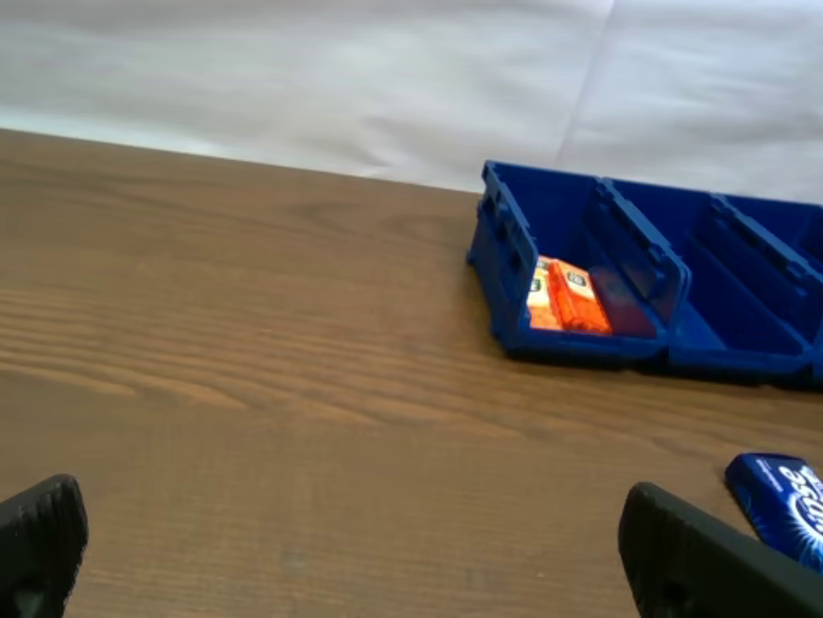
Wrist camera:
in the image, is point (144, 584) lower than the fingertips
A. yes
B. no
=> A.
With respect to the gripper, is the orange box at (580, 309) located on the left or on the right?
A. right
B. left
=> A.
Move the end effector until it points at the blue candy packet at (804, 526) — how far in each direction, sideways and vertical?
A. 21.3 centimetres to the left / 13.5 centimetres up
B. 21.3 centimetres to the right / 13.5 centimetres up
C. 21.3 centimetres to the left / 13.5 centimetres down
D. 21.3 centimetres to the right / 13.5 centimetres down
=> D.
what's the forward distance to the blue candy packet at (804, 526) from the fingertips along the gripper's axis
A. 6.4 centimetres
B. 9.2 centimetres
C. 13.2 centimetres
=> C.
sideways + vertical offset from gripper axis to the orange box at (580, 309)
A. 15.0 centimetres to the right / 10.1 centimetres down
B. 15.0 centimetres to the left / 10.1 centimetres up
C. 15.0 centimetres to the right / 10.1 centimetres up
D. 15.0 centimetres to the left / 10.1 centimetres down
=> A.
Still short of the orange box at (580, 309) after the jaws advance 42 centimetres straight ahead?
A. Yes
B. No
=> B.
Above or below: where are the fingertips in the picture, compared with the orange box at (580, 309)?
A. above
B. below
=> B.
